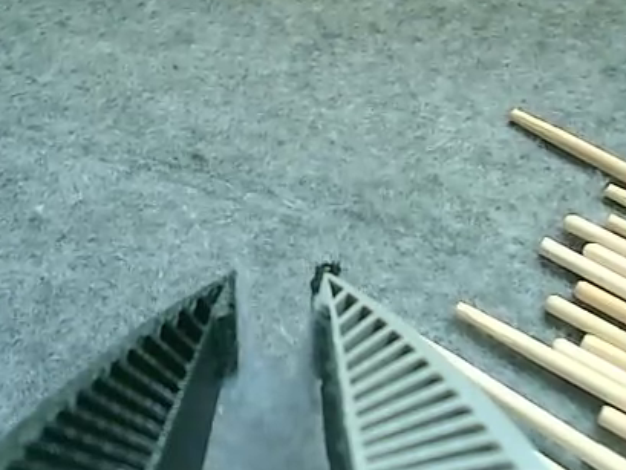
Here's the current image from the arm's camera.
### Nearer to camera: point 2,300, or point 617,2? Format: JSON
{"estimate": "point 2,300"}

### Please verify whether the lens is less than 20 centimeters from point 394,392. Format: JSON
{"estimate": true}

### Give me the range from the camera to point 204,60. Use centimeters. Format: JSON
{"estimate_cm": 27.5}

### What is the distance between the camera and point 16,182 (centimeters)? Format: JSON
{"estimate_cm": 24.6}

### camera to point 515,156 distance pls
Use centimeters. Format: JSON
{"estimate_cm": 24.3}

